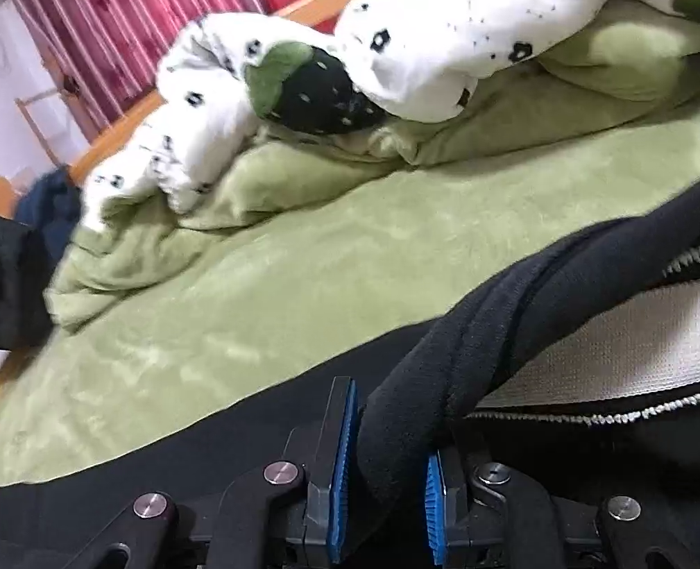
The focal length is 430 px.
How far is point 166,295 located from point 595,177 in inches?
22.22

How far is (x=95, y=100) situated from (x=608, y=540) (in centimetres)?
259.1

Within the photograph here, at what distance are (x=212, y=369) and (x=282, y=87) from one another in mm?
335

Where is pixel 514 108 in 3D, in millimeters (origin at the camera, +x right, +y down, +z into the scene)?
(172, -189, 405)

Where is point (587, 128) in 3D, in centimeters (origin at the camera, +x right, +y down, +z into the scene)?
(24.6, -16.6, 37.9)

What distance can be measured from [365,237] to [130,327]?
1.285ft

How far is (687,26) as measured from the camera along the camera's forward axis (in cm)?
26.6

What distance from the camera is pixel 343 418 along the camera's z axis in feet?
0.33

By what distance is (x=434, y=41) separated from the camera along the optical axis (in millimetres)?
334

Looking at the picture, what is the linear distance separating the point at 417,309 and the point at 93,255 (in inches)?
24.30

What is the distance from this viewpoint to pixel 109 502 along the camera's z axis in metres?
0.30

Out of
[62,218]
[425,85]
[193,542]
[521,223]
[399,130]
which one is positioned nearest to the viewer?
[193,542]

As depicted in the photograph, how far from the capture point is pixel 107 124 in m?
1.99

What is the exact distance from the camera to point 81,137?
209.6cm

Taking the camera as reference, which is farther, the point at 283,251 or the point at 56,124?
the point at 56,124

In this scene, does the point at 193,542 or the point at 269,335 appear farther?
the point at 269,335

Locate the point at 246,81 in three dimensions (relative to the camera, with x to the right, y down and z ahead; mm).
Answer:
(-143, -270, 518)

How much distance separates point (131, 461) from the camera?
13.07 inches

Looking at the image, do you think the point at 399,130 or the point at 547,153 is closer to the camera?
the point at 547,153

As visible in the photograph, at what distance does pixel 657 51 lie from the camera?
287mm

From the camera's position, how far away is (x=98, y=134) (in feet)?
6.81

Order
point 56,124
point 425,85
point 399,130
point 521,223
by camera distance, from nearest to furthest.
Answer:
point 521,223 → point 425,85 → point 399,130 → point 56,124

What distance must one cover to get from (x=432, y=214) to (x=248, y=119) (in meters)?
0.31
